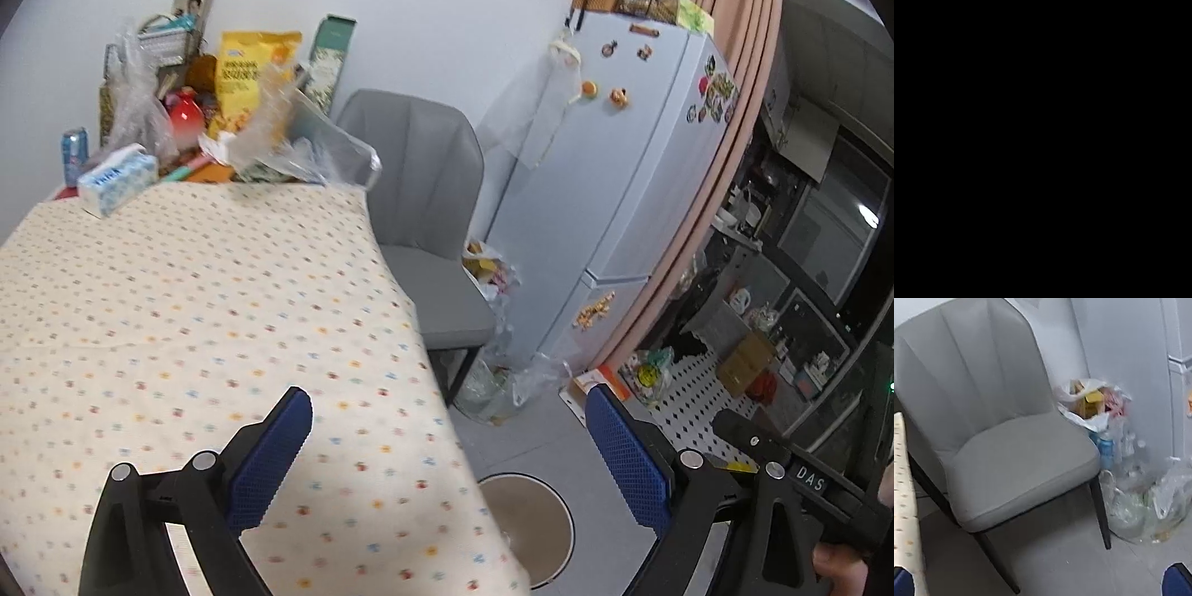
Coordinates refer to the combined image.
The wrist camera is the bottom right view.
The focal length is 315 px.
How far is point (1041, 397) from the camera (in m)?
1.022
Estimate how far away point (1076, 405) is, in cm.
118.5
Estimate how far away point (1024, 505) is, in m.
0.804
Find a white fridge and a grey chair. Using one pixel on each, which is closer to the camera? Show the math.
White fridge: at (1191, 305), depth ~ 68.9 cm
Grey chair: at (996, 433), depth ~ 103.3 cm
Compare the depths: 68.9 < 103.3
Closer to the camera: white fridge
